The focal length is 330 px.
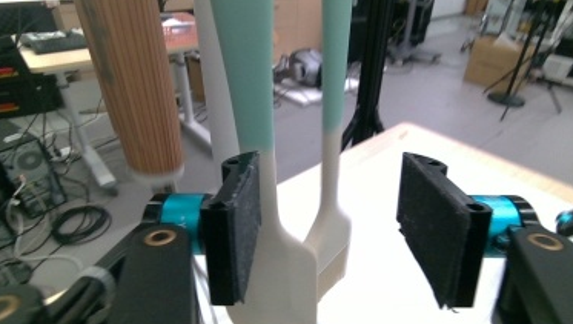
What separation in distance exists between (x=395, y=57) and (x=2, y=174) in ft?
10.656

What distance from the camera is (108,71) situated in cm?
9.6

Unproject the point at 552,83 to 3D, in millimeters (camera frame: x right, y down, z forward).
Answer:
(2425, -715, 2931)

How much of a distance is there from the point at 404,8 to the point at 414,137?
3.485 meters

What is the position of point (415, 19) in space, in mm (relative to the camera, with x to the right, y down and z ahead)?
(1497, -1656, 3796)

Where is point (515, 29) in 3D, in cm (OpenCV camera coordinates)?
(245.6, -141.8, 346.1)

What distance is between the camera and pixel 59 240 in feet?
4.384

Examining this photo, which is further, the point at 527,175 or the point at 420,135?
the point at 420,135

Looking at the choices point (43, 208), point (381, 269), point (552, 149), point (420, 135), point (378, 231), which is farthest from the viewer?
point (552, 149)

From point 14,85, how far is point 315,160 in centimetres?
197.9

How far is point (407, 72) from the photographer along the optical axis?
10.366ft

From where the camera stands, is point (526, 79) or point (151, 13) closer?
point (151, 13)

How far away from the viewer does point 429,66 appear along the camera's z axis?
3.354 meters

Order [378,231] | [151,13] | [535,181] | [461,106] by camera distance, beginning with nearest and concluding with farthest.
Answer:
[151,13], [378,231], [535,181], [461,106]

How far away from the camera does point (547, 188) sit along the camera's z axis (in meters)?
0.610

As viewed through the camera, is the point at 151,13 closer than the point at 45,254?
Yes

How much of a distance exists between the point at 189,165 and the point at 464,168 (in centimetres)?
143.7

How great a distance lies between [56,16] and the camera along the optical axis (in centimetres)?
153.9

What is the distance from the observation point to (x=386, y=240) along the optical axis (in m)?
0.492

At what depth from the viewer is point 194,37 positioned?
148.1 centimetres

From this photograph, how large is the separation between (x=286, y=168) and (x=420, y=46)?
2936mm

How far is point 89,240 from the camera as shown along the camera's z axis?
134.3cm

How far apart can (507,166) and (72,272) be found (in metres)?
1.393
